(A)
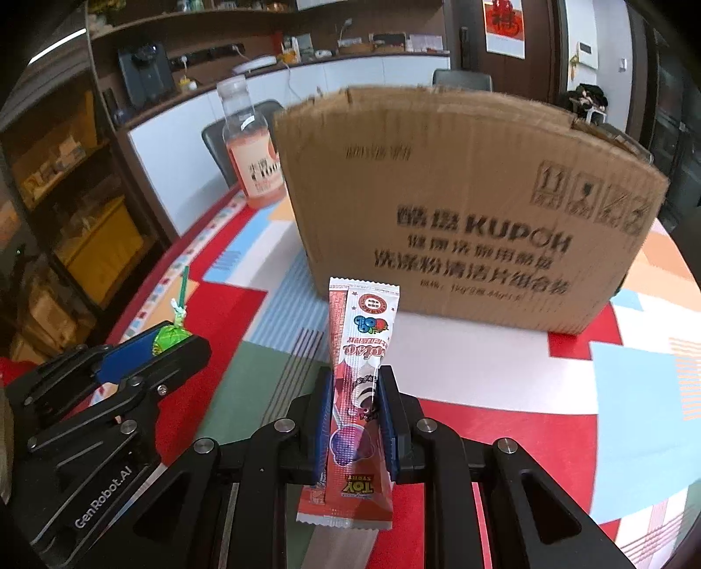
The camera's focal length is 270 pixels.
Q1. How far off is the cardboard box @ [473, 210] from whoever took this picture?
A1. 12.7 cm

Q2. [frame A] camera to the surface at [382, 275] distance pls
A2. 18.8 cm

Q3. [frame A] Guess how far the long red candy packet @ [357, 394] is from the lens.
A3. 10.5 cm

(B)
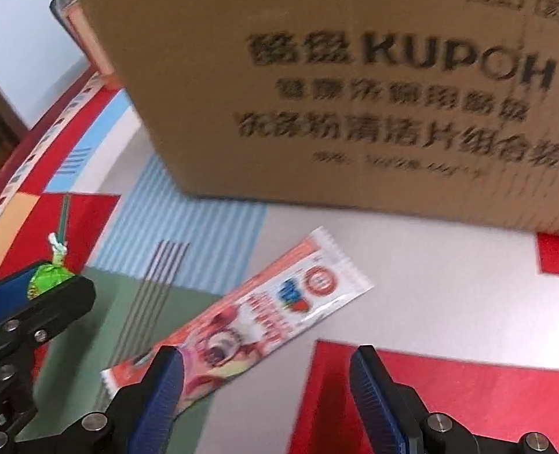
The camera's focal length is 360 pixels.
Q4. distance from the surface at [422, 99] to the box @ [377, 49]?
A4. 2.4 cm

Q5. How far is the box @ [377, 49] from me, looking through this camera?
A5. 10.0 cm

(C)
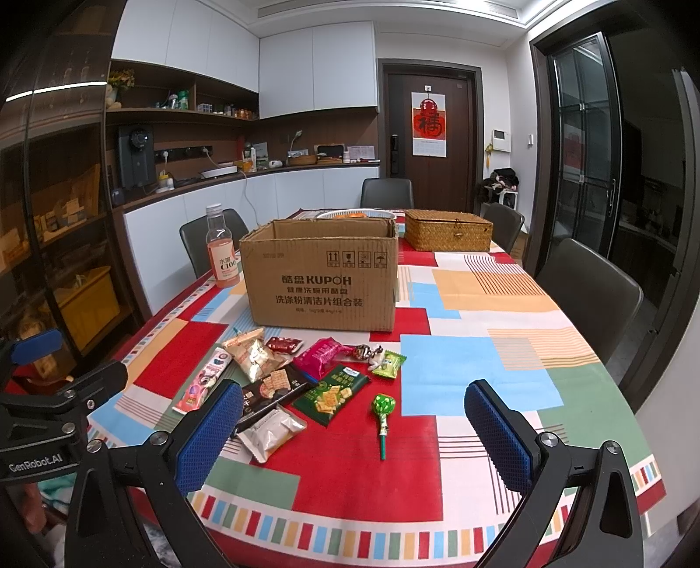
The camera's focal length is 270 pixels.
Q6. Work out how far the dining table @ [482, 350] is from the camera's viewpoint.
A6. 36.7 cm

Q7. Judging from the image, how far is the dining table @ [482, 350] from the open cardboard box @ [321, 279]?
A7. 25.9 cm

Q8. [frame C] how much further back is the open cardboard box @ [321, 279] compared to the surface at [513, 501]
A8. 21.5 cm

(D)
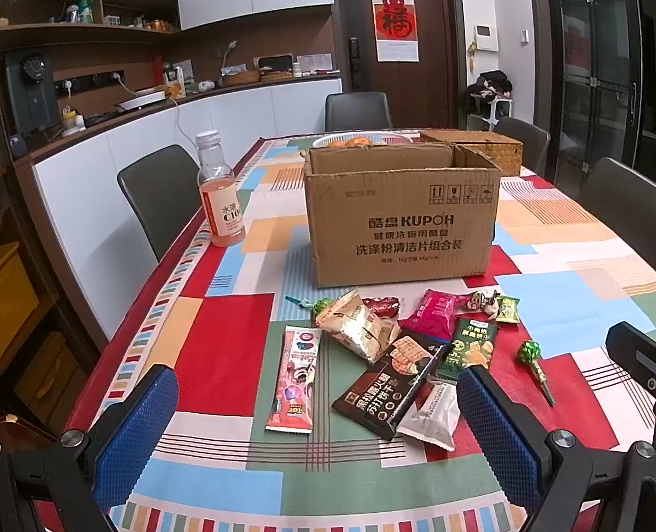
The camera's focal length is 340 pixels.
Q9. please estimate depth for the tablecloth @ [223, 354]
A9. 35.0 cm

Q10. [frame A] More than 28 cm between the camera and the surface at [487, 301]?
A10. Nope

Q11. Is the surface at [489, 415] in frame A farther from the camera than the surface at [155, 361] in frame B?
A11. Yep

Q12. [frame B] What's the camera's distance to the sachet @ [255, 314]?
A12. 14.7 cm

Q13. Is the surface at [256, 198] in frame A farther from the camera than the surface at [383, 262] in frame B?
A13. Yep

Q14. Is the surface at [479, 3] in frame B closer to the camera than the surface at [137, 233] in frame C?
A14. Yep

